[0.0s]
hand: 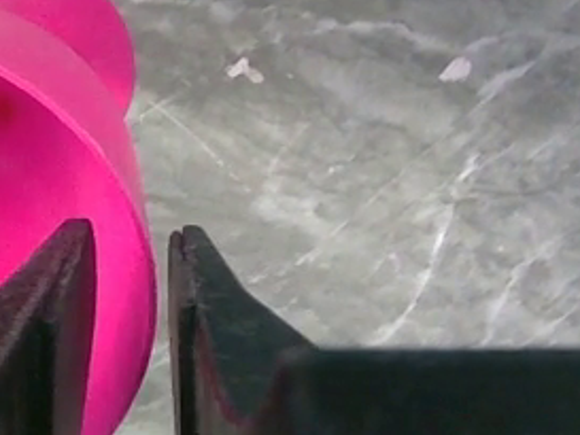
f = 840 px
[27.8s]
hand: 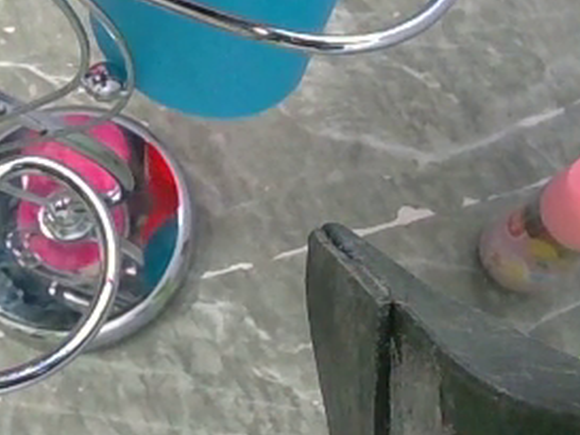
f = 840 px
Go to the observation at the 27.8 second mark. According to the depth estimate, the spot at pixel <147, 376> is 18.5 inches from the camera.
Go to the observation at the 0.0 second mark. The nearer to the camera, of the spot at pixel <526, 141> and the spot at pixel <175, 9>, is the spot at pixel <175, 9>.
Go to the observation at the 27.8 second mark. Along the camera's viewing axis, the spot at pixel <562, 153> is 21.2 inches out.
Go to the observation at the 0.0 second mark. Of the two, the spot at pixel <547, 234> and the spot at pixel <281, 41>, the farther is the spot at pixel <547, 234>.
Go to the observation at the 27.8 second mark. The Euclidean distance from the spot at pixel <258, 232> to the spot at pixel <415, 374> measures 15.9 inches.
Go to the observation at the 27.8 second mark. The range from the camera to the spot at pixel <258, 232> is 19.7 inches.
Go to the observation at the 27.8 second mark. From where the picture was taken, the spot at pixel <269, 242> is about 19.7 inches away.
